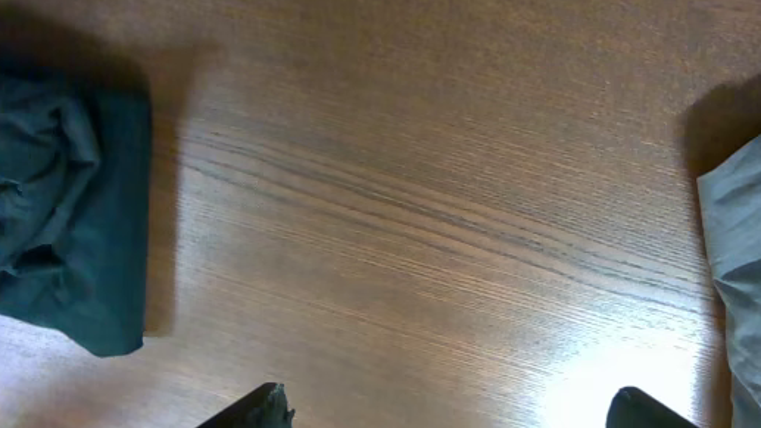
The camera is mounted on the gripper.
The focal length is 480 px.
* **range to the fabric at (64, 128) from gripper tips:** 31.2 cm.
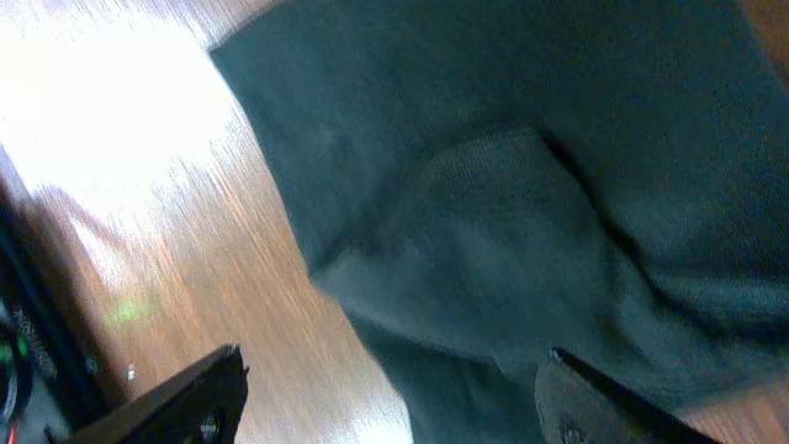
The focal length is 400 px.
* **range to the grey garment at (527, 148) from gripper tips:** 11.8 cm.
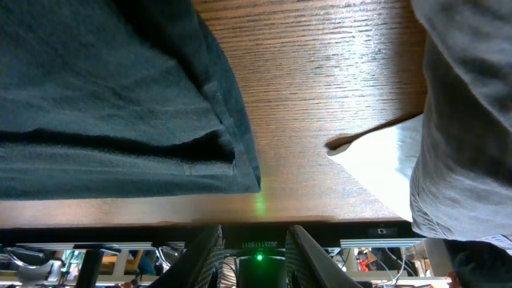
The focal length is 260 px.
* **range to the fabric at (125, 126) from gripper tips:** 8.2 cm.
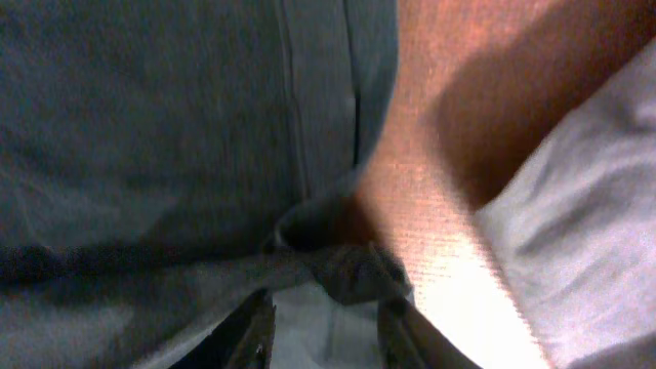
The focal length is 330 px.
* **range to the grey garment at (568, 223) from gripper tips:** 7.0 cm.
